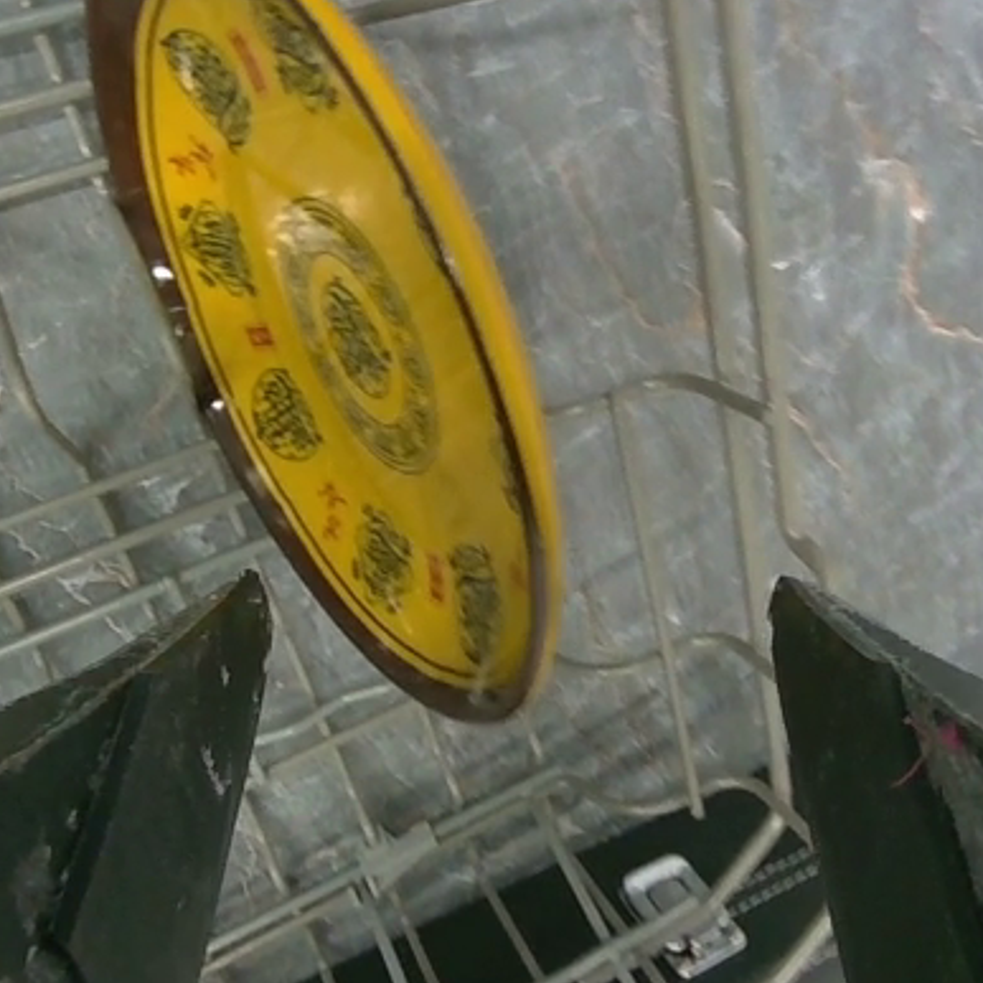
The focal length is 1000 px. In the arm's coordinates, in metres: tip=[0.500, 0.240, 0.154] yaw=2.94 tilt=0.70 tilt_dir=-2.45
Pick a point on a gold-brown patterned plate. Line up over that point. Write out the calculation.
Gold-brown patterned plate: pixel (290, 201)
Going straight down, the gripper lands at: (518, 610)
Offset right in the picture: about -0.011 m
Offset up in the picture: about 0.056 m
Picture right, in the arm's axes = (cos(yaw), sin(yaw)) = (cos(2.94), sin(2.94)) = (-0.980, 0.200)
Picture up, in the arm's axes = (-sin(yaw), cos(yaw)) = (-0.200, -0.980)
Move = offset right * picture right + offset up * picture up = -0.011 * (-0.980, 0.200) + 0.056 * (-0.200, -0.980) = (0.000, -0.057) m
Goal = tip + move = (0.500, 0.240) + (0.000, -0.057) = (0.500, 0.183) m
Length of the move = sqrt(0.000^2 + (-0.057)^2) = 0.057 m
Lined up already (within 0.02 m)? 0.057 >= 0.02, so no
